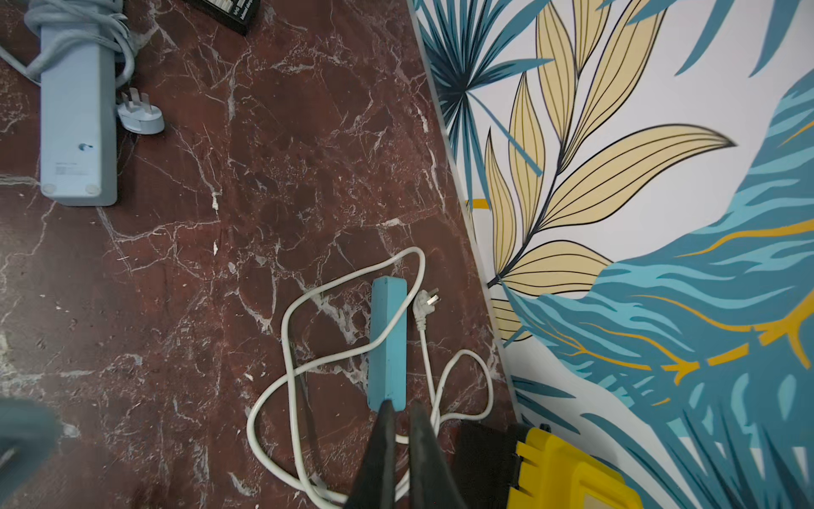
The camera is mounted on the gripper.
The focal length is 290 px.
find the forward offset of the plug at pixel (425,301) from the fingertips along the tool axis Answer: 29.4cm from the fingertips.
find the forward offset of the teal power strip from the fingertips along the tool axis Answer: 20.4cm from the fingertips.
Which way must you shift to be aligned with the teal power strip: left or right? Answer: I'm going with left.
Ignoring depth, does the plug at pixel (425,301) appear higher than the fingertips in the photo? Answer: Yes.
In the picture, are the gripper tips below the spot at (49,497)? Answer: No.
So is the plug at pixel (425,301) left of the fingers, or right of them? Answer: I'm going with right.
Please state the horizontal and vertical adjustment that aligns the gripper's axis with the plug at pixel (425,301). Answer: It's 3.5cm right and 17.0cm down.
